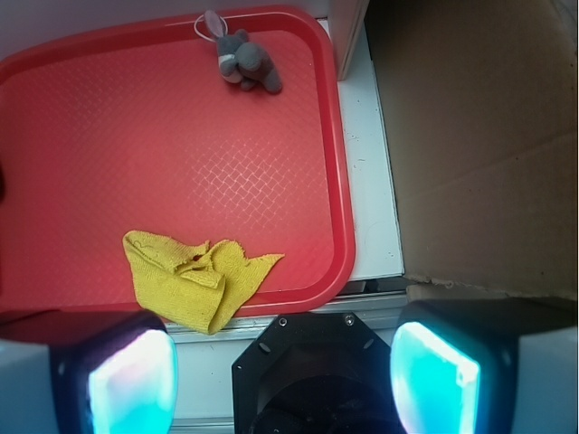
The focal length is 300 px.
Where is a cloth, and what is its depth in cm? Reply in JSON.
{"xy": [195, 276], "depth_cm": 29.4}
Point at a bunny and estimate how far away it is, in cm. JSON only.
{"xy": [244, 62], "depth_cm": 27.8}
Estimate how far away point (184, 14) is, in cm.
30.4
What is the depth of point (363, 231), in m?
0.309
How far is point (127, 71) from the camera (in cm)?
32.0
